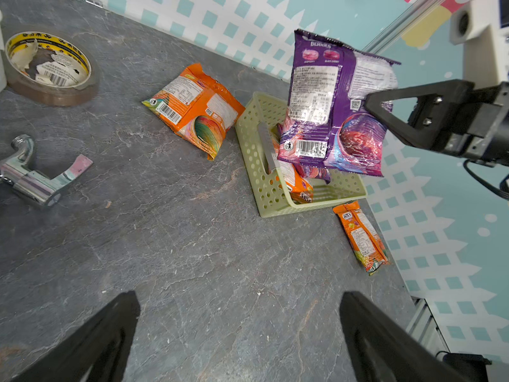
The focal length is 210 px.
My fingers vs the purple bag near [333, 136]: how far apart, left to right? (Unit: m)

0.114 m to the right

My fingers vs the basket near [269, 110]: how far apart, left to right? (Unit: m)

0.071 m to the right

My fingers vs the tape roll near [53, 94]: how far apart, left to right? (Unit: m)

0.213 m to the left

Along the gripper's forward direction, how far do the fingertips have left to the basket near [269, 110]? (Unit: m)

0.399 m

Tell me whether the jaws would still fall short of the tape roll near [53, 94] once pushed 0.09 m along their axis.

yes

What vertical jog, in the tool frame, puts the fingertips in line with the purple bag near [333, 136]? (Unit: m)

0.023 m up

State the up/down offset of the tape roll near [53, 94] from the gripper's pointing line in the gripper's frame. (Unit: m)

0.064 m up

